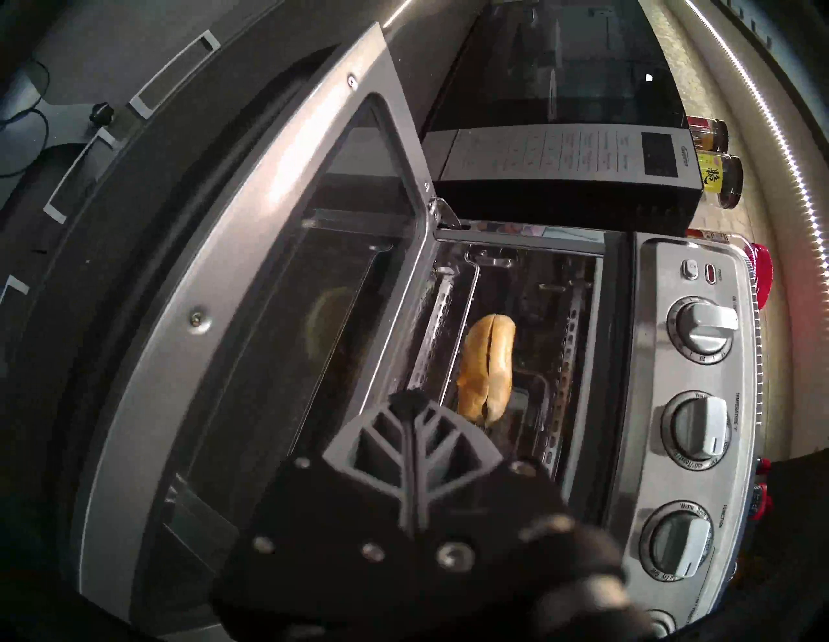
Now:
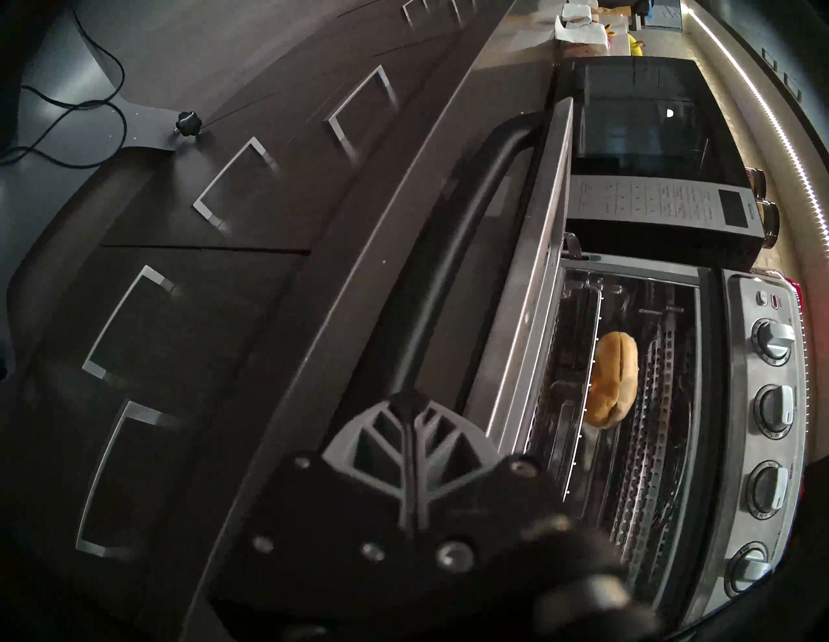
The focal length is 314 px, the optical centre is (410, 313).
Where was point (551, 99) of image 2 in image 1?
[462, 47]
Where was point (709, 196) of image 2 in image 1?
[627, 141]
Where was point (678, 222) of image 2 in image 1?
[580, 175]
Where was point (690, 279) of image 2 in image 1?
[593, 246]
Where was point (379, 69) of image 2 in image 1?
[205, 33]
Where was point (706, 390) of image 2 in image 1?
[597, 391]
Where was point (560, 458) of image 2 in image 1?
hidden
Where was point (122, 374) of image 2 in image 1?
out of view
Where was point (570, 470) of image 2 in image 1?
hidden
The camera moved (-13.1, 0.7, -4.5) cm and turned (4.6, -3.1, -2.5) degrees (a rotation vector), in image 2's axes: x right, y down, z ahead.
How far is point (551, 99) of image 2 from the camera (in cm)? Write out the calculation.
Match in image 1: (462, 47)
Lens distortion: too large to triangulate
Estimated depth ≈ 52.2 cm
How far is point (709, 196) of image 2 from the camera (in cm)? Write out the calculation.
Match in image 1: (627, 141)
Lens distortion: too large to triangulate
Estimated depth ≈ 31.2 cm
